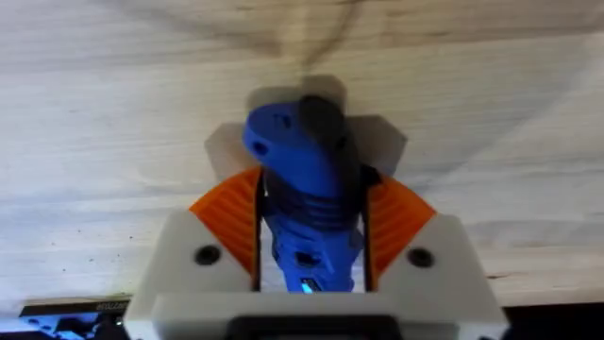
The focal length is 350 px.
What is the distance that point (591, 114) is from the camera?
17.5cm

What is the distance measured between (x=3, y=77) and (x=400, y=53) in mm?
170

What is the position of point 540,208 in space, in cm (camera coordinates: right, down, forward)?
(16.0, 3.0, 23.6)

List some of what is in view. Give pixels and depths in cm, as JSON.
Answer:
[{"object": "screwdriver", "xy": [302, 150], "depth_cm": 16.1}]

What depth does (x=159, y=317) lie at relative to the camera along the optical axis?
0.11 meters

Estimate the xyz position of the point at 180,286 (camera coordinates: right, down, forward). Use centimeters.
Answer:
(-4.8, 4.6, 13.1)

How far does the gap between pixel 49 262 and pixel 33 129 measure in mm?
151

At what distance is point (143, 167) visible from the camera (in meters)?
0.19

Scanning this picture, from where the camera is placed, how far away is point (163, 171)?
0.640 feet

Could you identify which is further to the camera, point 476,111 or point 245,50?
point 476,111

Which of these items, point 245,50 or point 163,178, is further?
point 163,178

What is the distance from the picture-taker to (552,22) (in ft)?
0.45

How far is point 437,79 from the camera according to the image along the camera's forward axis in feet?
0.51

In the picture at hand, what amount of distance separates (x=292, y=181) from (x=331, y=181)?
20mm

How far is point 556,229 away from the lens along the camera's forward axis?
0.849 feet

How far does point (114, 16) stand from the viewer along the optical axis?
0.427 ft

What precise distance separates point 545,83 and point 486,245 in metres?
0.15
